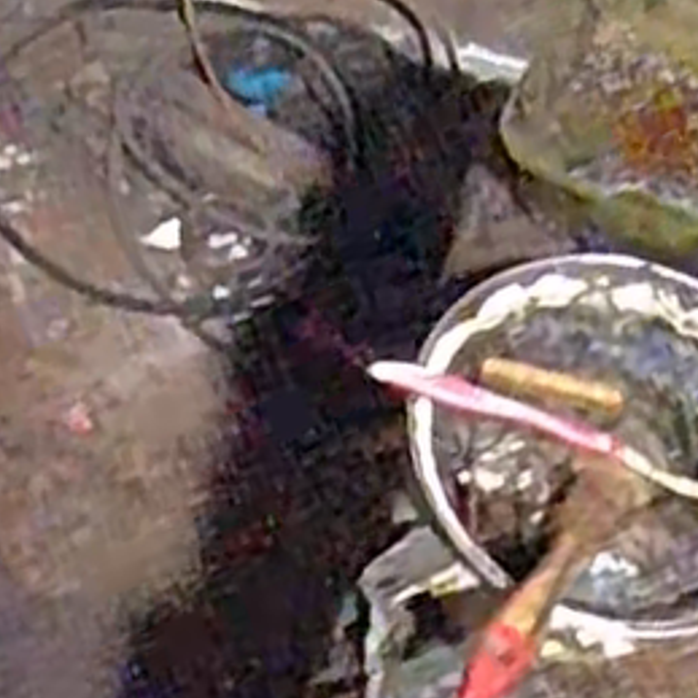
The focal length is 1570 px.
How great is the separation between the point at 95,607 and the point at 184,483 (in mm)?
135

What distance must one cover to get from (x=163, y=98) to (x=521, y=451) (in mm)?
1043

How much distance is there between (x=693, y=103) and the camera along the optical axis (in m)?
0.81

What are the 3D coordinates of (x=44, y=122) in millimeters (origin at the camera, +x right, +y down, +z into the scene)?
(-315, -236, 1652)

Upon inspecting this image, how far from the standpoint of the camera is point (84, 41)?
5.469 ft

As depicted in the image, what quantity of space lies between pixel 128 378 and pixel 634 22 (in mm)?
843

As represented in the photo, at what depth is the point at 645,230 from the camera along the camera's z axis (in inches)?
29.05

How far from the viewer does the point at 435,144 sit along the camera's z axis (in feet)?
5.26

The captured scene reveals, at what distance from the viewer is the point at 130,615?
4.765ft

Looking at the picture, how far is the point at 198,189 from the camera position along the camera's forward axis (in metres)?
1.62

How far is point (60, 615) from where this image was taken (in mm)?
1462

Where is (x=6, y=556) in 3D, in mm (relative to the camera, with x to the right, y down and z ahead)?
(-312, 189, 1489)

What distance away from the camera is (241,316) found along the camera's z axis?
1566 mm

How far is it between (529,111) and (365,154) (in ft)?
2.88

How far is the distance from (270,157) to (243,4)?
18.9 cm

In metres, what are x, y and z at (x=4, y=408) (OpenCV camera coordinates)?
(-0.329, 0.055, 1.548)

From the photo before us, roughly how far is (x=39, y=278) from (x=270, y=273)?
23.7 centimetres

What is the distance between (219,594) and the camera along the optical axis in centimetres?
144.3
